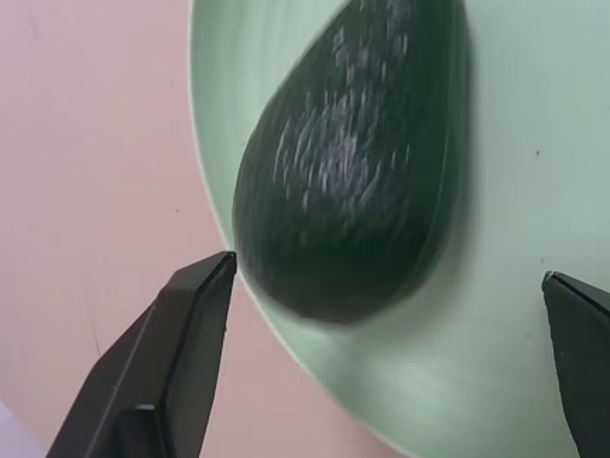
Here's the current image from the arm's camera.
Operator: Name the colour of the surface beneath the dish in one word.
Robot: Pink
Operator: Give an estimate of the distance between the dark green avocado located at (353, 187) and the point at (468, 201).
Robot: About 2.4 in
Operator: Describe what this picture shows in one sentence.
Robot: A dark green avocado rests on a pale green plate on a pink surface, with two black gripper fingers at the edges of the view.
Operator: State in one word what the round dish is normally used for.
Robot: Serving
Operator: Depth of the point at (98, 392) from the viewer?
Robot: About 3.2 in
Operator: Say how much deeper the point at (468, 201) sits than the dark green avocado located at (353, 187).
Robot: About 1.9 in
